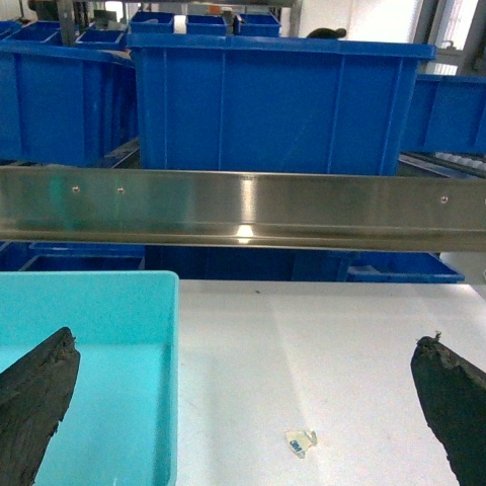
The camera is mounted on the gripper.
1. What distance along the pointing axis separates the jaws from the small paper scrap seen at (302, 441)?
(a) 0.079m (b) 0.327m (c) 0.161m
c
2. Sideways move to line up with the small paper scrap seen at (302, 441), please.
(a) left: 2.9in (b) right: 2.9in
b
